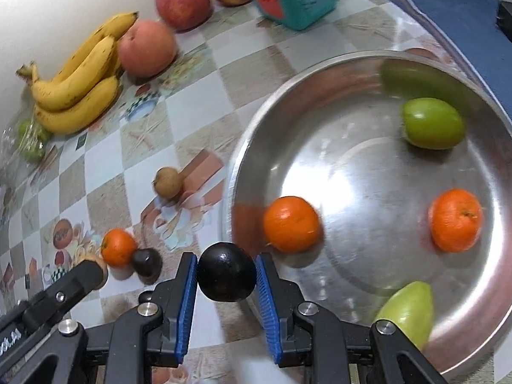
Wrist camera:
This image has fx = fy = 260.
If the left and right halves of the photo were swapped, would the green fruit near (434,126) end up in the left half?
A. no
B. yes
B. yes
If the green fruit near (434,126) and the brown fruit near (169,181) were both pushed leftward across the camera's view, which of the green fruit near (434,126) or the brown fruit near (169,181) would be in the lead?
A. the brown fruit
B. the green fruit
A. the brown fruit
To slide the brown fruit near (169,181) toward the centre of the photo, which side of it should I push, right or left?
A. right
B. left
B. left
